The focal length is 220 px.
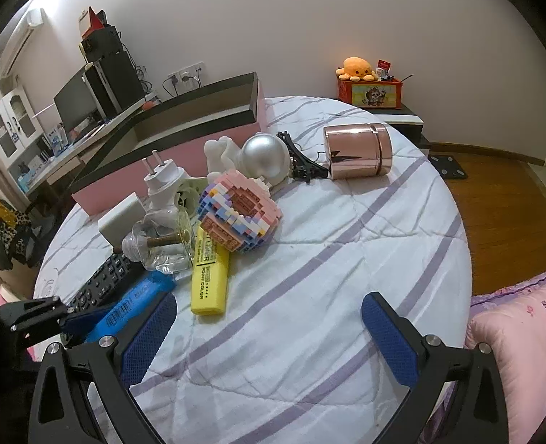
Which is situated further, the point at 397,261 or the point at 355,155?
the point at 355,155

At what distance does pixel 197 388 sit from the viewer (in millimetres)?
90

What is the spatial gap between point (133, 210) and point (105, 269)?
0.200 ft

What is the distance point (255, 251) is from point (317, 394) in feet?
0.318

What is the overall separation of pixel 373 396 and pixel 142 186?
0.915 ft

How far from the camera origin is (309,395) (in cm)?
8.0

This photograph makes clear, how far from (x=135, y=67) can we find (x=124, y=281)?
4.714ft

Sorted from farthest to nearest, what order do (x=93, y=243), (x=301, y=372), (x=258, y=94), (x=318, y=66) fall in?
(x=318, y=66)
(x=258, y=94)
(x=93, y=243)
(x=301, y=372)

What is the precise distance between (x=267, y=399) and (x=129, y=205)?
7.31 inches

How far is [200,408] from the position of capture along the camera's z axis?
0.082m

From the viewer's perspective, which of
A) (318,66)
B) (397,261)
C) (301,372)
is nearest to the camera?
(301,372)

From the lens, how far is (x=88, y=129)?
1018 millimetres

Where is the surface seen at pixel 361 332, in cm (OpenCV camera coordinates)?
(4.6, 5.6, 9.7)

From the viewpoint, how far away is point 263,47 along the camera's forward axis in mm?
928

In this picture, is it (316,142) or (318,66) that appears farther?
(318,66)

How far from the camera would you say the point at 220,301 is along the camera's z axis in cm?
12.0

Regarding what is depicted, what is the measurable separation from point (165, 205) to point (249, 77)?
11.83 inches

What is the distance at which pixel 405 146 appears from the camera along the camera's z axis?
0.196 m

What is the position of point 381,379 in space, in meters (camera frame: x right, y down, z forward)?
(0.053, 0.075, 0.077)

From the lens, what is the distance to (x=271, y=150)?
172 millimetres

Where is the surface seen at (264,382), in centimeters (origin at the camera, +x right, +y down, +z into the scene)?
(-0.4, 7.9, 8.9)

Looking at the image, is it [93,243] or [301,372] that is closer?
[301,372]

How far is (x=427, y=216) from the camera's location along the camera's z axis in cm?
13.4
